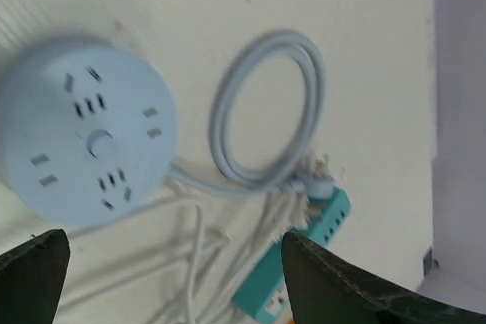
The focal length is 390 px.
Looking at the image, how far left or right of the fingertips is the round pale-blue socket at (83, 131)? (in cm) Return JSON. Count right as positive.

{"right_cm": -4.9}

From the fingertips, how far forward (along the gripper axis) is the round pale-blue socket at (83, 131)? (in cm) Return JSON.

{"value_cm": 7.2}

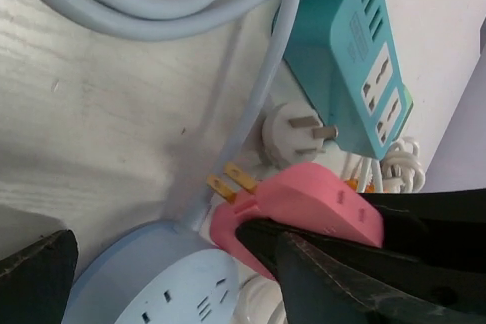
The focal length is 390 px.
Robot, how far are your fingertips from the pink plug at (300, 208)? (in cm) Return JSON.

{"value_cm": 5.0}

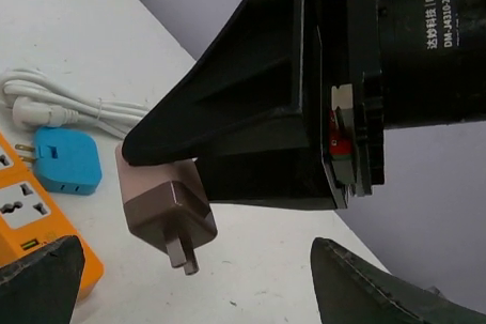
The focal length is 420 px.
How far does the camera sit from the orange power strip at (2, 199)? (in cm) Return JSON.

{"value_cm": 29.9}

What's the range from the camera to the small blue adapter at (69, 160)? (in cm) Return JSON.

{"value_cm": 37.5}

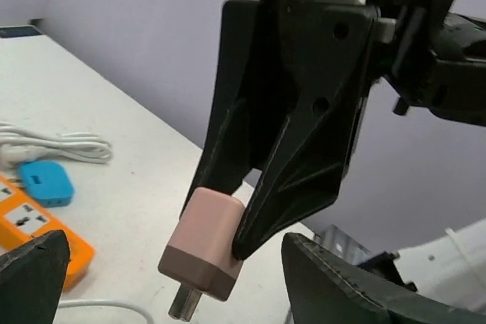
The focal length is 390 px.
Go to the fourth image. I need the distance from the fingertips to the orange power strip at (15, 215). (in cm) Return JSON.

{"value_cm": 30.7}

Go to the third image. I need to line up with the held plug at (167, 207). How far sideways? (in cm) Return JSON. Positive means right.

{"right_cm": -1.1}

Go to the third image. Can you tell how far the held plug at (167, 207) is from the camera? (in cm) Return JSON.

{"value_cm": 16.1}

